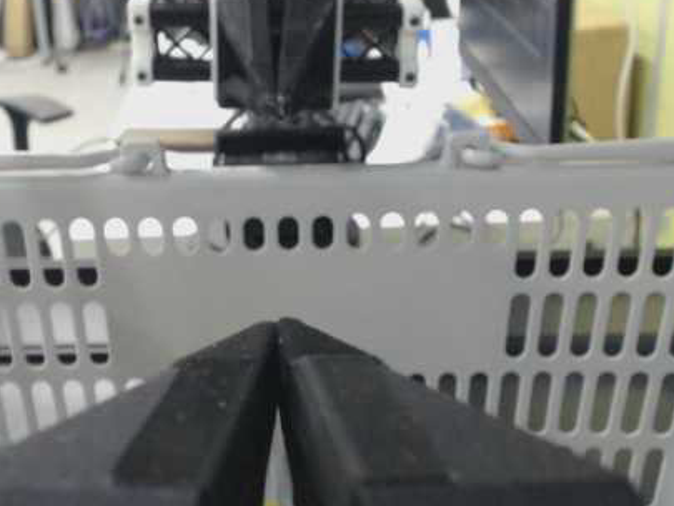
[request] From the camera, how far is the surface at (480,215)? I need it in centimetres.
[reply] Around 48 cm.
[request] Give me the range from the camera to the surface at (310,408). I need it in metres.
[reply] Around 0.12 m.
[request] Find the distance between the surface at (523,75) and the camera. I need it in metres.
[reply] Around 1.18 m.
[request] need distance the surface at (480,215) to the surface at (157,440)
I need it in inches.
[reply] Around 15 in.
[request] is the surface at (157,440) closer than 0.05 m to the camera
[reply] No.
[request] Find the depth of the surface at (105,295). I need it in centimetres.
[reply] Around 48 cm.
